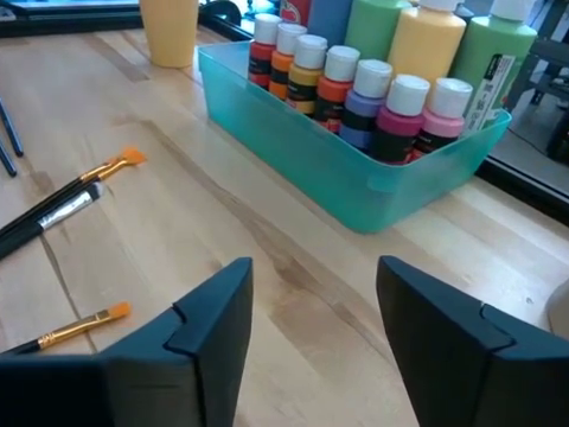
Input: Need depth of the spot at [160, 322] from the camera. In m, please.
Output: Seen from the camera, the spot at [160, 322] lies at a depth of 0.068 meters.
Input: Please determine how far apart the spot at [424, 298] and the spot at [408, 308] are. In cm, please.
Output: Between the spot at [424, 298] and the spot at [408, 308], the distance is 0.9 centimeters.
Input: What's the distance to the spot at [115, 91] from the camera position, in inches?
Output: The distance from the camera to the spot at [115, 91] is 17.0 inches.
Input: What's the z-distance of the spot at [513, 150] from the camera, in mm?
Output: Looking through the camera, the spot at [513, 150] is about 2294 millimeters away.
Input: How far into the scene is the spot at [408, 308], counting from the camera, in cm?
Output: In camera coordinates, the spot at [408, 308] has a depth of 8.7 centimeters.
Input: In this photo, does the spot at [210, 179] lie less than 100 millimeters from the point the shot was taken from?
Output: No
